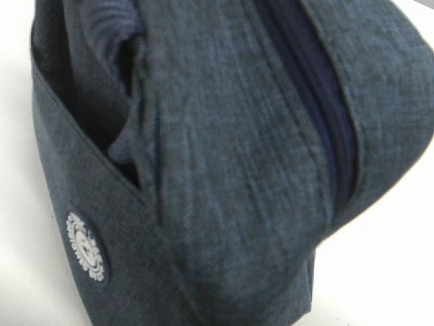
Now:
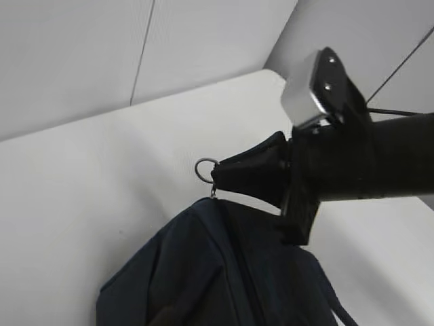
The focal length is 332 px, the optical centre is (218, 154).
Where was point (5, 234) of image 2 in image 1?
out of view
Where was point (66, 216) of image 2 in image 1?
out of view
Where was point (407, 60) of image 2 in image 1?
out of view
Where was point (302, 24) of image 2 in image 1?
out of view
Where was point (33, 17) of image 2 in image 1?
out of view
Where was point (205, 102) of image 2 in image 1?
out of view
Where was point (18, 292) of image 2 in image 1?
out of view
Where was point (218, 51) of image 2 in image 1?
out of view
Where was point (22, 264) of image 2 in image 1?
out of view
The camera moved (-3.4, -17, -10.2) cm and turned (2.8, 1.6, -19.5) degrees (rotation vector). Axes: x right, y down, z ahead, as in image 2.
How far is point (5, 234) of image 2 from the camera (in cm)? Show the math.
In image 1: out of view, so can't triangulate
Depth by eye ≈ 35.7 cm
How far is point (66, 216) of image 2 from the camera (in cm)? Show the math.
In image 1: out of view, so can't triangulate
Depth by eye ≈ 38.2 cm
